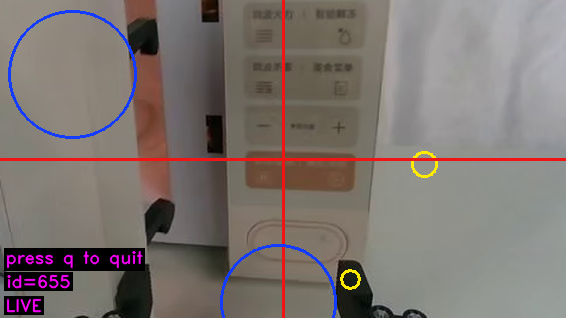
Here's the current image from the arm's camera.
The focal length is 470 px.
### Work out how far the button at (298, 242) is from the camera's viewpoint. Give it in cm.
27.3

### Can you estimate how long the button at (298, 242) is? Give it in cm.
5.8

